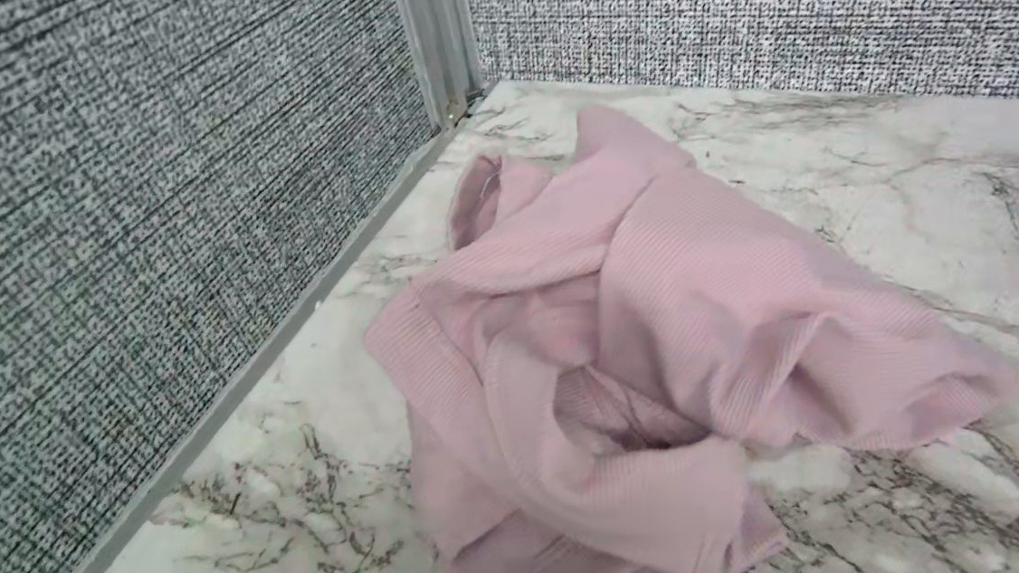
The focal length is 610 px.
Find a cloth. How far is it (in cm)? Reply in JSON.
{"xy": [633, 361], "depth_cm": 21.9}
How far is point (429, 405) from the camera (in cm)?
21.0
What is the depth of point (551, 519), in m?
0.194
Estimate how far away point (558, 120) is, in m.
0.431
